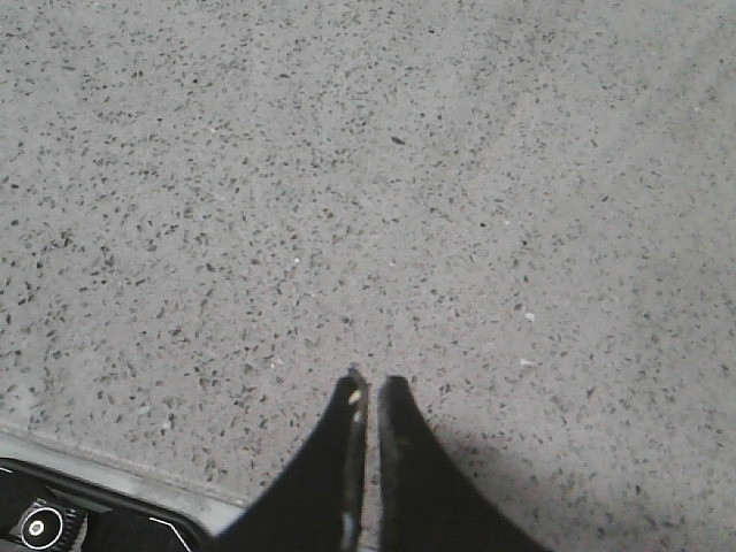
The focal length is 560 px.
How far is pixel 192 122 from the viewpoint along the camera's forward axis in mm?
242

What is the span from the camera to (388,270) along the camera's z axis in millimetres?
228

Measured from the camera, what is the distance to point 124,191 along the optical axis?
0.730 ft

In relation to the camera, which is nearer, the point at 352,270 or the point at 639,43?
the point at 352,270

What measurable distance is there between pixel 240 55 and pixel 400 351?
15.7 centimetres

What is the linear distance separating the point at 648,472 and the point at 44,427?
21.0 centimetres

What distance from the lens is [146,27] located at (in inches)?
10.27

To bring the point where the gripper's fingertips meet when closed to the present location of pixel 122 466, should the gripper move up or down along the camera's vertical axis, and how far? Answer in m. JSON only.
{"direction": "down", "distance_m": 0.033}

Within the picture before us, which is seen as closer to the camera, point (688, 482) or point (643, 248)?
point (688, 482)

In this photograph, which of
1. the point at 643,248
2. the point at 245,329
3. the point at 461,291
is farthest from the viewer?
the point at 643,248

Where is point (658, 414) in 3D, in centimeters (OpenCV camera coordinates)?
(11.1, 5.8, 22.1)

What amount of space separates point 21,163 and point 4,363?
79 millimetres

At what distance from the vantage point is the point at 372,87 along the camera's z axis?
270mm

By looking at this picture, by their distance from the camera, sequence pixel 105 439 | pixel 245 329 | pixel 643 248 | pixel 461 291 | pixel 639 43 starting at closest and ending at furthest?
pixel 105 439, pixel 245 329, pixel 461 291, pixel 643 248, pixel 639 43

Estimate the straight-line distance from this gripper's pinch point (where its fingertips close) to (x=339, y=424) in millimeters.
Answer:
27

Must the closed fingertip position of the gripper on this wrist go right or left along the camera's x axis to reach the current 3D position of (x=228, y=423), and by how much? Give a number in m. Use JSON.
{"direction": "left", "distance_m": 0.050}

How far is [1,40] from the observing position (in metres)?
0.241

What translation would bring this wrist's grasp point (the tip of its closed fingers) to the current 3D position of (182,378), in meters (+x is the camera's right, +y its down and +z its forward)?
(-0.066, 0.008, 0.079)

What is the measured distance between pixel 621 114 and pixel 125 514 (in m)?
0.281

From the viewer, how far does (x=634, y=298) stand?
0.243m

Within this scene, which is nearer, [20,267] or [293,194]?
[20,267]

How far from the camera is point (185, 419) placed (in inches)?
7.51

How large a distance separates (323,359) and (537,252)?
0.345 feet

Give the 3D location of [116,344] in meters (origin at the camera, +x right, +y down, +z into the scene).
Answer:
(-0.089, 0.028, 0.197)

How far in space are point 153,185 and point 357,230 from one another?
0.273 feet

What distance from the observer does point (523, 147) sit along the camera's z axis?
0.271 metres

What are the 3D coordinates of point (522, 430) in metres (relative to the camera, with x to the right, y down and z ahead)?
(0.055, 0.061, 0.209)
